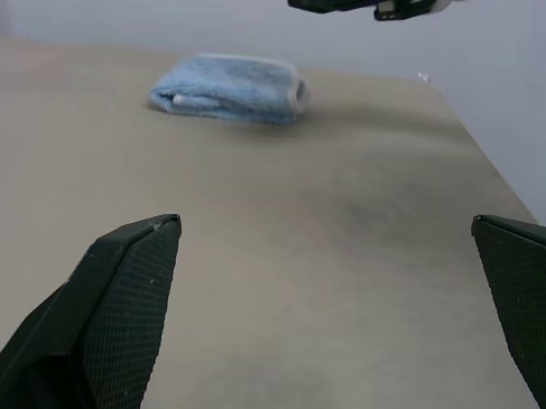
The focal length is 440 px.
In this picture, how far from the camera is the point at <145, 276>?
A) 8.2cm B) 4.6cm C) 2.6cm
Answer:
A) 8.2cm
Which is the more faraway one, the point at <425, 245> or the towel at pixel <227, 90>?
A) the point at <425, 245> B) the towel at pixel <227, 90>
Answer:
B) the towel at pixel <227, 90>
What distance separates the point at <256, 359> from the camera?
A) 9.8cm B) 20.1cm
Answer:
B) 20.1cm
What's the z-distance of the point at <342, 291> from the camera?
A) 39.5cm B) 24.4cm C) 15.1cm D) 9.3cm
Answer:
B) 24.4cm
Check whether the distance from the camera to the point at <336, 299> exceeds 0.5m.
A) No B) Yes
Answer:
A) No
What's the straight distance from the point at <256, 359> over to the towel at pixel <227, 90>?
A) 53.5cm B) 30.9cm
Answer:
B) 30.9cm
